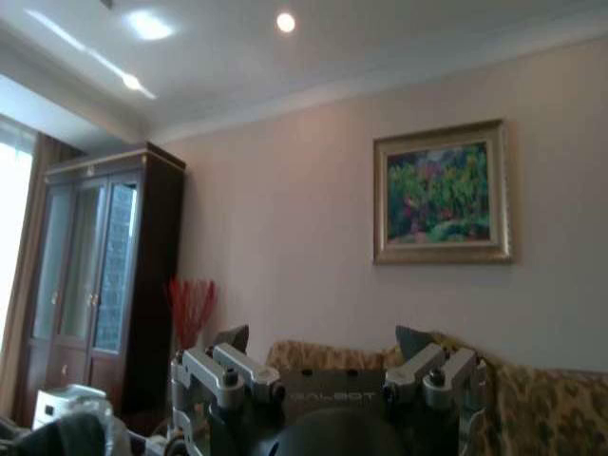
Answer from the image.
the surface at column 263, row 42–the surface at column 559, row 419 distance: 230 centimeters
camera-nearest of the surface at column 559, row 419 and the surface at column 472, row 123: The surface at column 559, row 419
larger camera distance the surface at column 419, row 158 or the surface at column 18, row 90: The surface at column 18, row 90
far object the surface at column 149, row 374 vs the surface at column 19, row 259: The surface at column 19, row 259
d(the surface at column 149, row 374, the surface at column 419, row 158): 240 centimeters
line length the surface at column 18, row 90 to the surface at column 19, row 259: 128 centimeters
the surface at column 263, row 42 distance to camera: 219 centimeters
